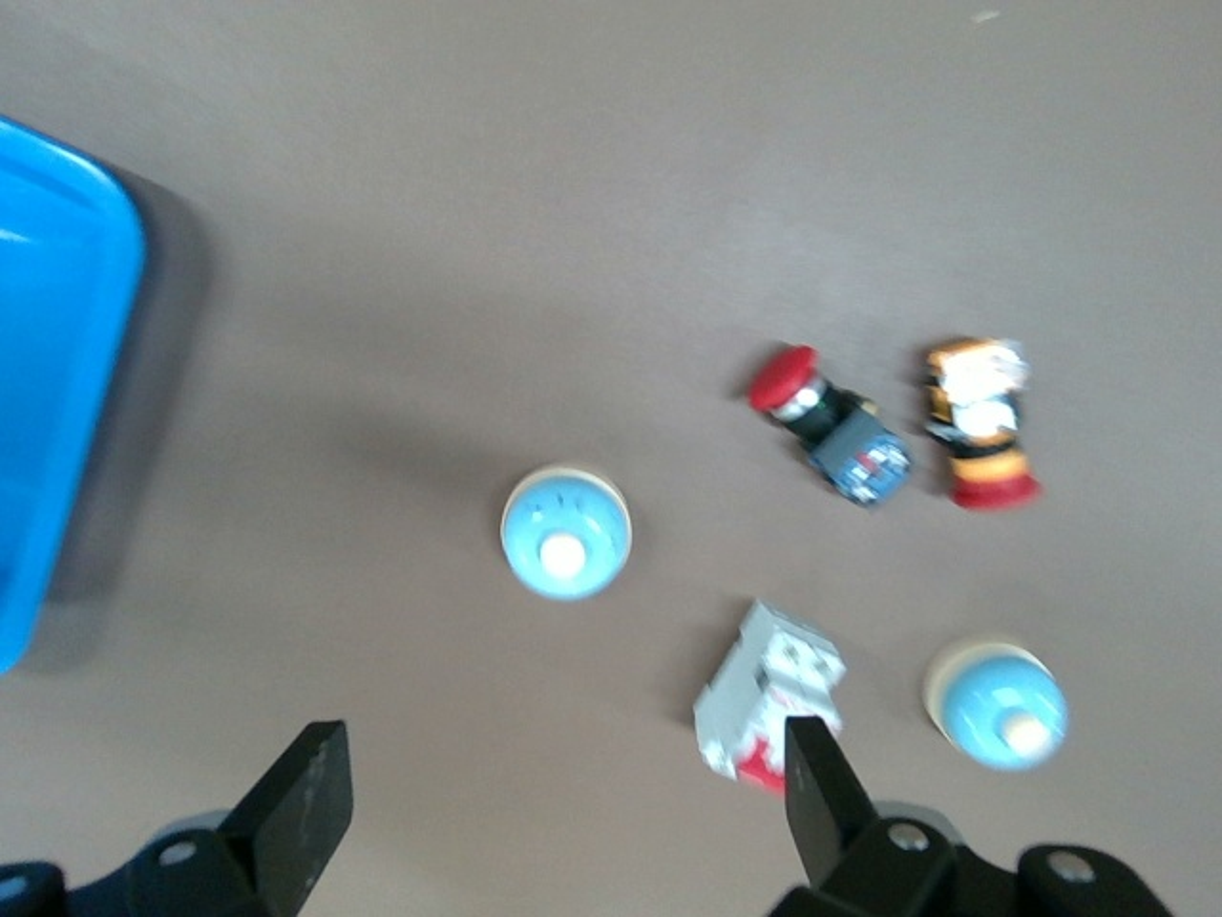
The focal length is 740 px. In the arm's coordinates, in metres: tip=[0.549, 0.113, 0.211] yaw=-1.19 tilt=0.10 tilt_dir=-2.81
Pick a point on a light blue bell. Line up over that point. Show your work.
Light blue bell: pixel (566, 533)
Where the gripper would land: (589, 513)
Gap right in the picture ≈ -0.010 m
Gap up in the picture ≈ -0.008 m
Picture right, in the arm's axes = (cos(yaw), sin(yaw)) = (cos(-1.19), sin(-1.19)) = (0.372, -0.928)
Picture up, in the arm's axes = (-sin(yaw), cos(yaw)) = (0.928, 0.372)
Move = gap right × picture right + gap up × picture up = -0.010 × (0.372, -0.928) + (-0.008) × (0.928, 0.372) = (-0.011, 0.006) m
Target = tip + move = (0.549, 0.113) + (-0.011, 0.006) = (0.538, 0.119) m
Length of the move = √((-0.011)² + 0.006²) = 0.013 m
Lined up to begin with (within 0.02 m)? 0.013 < 0.02, so yes
